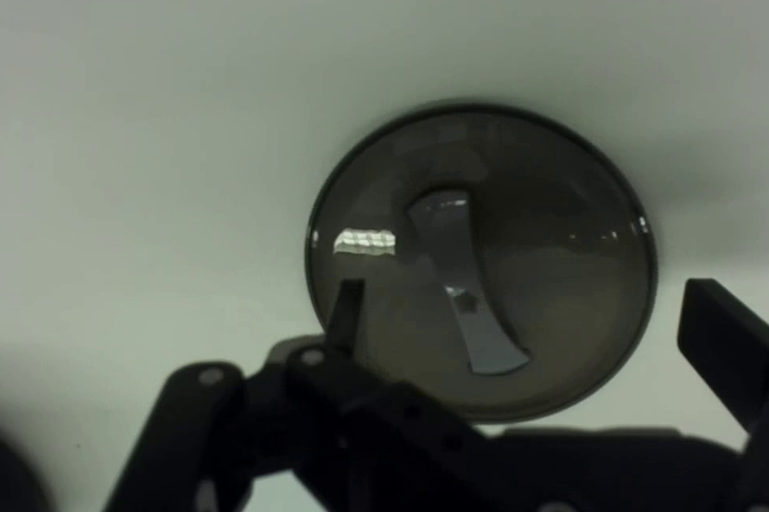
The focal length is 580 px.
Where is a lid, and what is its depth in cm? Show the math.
Position in the image: (479, 215)
Opposite edges: (328, 181), (641, 333)
Size in the image = √((641 − 328)² + (333 − 181)²) = 348 px
Actual size ≈ 11.1 cm
Depth = focal length × actual size / size in the image = 580 × 11.1 / 348 = 18.5 cm
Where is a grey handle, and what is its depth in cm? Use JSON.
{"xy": [440, 212], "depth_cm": 18.1}
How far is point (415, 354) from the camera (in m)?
0.203
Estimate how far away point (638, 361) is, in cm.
19.4
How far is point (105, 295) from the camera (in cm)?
22.1
